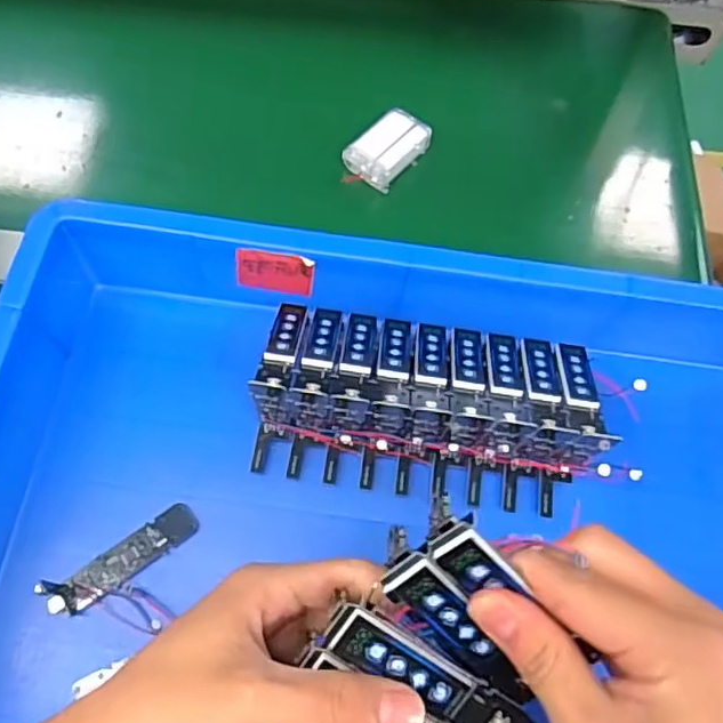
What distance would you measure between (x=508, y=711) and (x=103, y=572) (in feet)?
0.735

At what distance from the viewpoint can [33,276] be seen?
0.368 meters

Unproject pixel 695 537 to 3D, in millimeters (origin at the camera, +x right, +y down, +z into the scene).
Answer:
(193, 102, 406)

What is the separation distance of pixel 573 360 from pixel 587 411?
0.039 m

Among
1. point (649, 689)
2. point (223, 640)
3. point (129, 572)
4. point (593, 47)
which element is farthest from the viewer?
point (593, 47)

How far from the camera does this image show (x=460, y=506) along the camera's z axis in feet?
1.297

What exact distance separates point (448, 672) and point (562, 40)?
2.153 ft

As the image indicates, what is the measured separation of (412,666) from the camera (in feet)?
0.808

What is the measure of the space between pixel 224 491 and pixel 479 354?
16.5cm

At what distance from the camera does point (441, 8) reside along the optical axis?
2.342 ft

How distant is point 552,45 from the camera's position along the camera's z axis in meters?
0.710

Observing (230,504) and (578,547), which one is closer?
(578,547)

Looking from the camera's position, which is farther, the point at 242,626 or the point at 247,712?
the point at 242,626

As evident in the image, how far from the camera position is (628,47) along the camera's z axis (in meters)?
0.659

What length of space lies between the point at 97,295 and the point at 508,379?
26.3 cm

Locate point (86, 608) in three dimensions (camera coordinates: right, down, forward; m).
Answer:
(-0.145, 0.130, 0.366)

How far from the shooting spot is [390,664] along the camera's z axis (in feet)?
0.800

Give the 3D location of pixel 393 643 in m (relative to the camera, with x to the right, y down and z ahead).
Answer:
(0.011, 0.098, 0.244)

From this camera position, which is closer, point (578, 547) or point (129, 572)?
point (578, 547)

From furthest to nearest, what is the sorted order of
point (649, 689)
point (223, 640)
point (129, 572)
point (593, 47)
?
1. point (593, 47)
2. point (129, 572)
3. point (223, 640)
4. point (649, 689)

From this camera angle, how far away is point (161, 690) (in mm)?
232

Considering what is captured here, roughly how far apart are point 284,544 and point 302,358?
0.106 metres

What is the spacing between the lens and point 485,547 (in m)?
0.241
